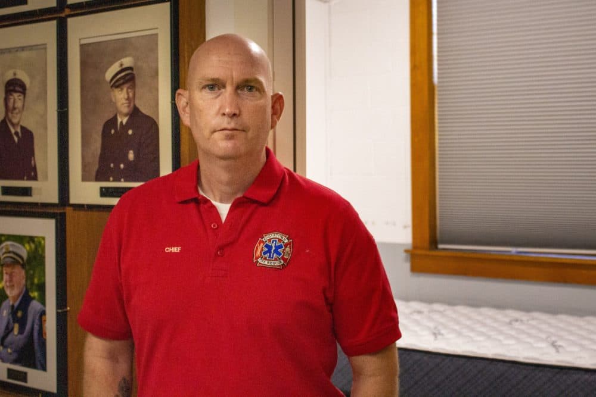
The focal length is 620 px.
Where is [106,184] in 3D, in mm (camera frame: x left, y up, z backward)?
(609, 46, -1985)

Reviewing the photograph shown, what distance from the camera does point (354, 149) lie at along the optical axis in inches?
164

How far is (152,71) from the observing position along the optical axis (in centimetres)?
189

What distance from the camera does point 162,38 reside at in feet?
6.13

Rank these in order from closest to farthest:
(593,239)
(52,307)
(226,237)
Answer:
(226,237)
(52,307)
(593,239)

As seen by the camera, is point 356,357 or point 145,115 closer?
point 356,357

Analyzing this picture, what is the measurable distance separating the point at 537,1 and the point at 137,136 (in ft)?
9.07

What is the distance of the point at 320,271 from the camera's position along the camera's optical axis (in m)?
1.24

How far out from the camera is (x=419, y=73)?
3.92 m

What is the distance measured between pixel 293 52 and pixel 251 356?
3.17 ft

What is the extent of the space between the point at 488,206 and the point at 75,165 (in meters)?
2.67

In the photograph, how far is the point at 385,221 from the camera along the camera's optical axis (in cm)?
409

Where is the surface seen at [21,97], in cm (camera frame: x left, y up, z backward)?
(95, 35, -213)

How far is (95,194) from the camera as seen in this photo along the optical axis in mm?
2006

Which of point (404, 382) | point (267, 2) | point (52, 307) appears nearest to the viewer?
point (267, 2)

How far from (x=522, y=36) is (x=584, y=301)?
5.25 feet

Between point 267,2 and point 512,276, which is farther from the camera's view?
point 512,276

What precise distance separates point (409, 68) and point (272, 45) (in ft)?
7.67

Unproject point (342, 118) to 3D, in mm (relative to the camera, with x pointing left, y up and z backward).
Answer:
(-304, 539, -4199)

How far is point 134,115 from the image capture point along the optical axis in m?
1.94

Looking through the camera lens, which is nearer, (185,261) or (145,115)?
(185,261)

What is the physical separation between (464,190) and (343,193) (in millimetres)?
796

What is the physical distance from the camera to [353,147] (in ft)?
13.7
